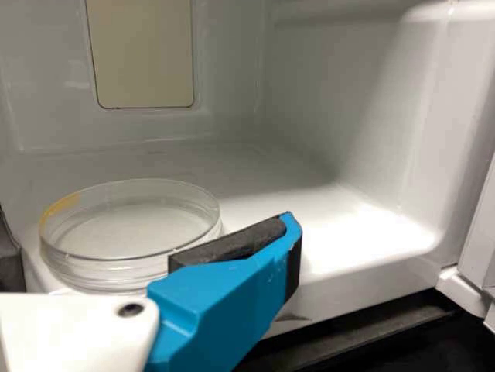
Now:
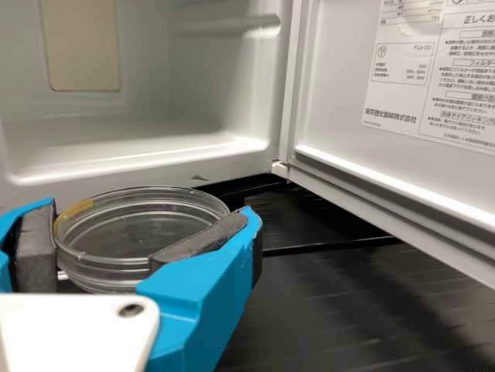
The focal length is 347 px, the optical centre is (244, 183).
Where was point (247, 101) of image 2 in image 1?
[396, 146]
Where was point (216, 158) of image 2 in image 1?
[330, 274]
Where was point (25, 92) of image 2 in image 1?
[66, 112]
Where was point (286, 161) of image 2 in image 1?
[481, 285]
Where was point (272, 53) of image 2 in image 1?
[483, 53]
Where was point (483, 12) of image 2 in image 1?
out of view
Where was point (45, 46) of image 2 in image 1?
[92, 48]
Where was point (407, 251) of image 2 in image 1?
out of view
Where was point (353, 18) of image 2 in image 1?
out of view
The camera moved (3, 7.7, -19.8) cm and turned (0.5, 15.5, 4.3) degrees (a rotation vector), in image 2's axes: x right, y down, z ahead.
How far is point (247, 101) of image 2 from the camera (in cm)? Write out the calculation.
Match in image 1: (396, 146)
Lens distortion: small
Without the rotation = (396, 146) rotated by (-0.5, -15.5, -4.3) degrees = (291, 145)
Shift in x = 291 − 247 = 44 px
Pixels from centre = 291 − 244 = 47 px
Depth = (focal length × move right − pixels from centre × move ahead) / shift = (347 × 3 − 47 × (-19.8)) / 44 = (1041 − (-930.6)) / 44 = 1971.6 / 44 = 44.8 cm
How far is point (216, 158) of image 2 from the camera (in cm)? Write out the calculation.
Match in image 1: (330, 274)
Lens distortion: small
Without the rotation = (330, 274) rotated by (-0.5, -15.5, -4.3) degrees = (241, 271)
Shift in y = 271 − 158 = 113 px
Pixels from centre = 271 − 183 = 88 px
Depth = (focal length × move down − pixels from centre × move ahead) / shift = (347 × 7.7 − 88 × (-19.8)) / 113 = (2671.9 − (-1742.4)) / 113 = 4414.3 / 113 = 39.1 cm
